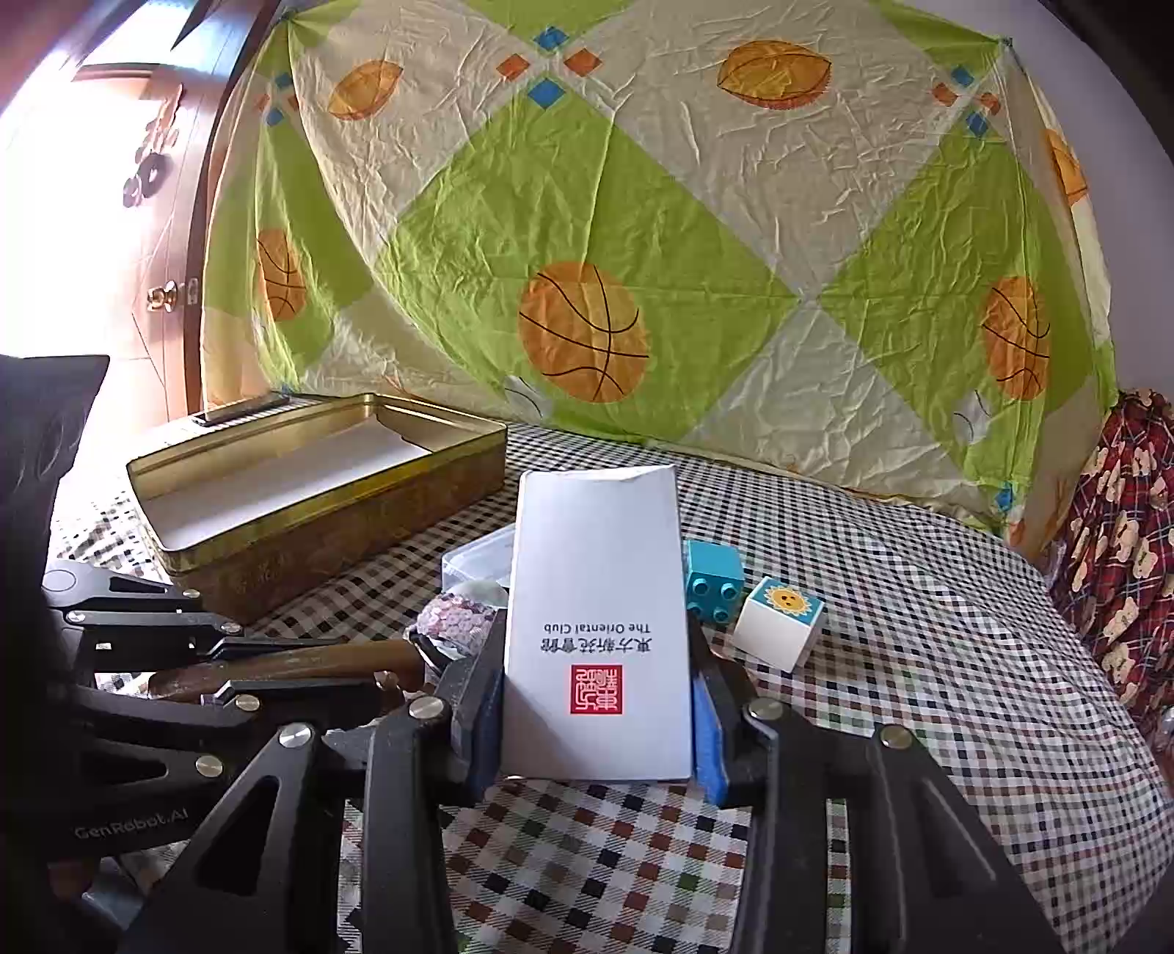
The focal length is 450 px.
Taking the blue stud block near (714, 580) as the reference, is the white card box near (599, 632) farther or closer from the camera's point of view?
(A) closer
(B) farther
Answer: (A)
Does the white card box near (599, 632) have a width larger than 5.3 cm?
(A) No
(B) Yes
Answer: (A)
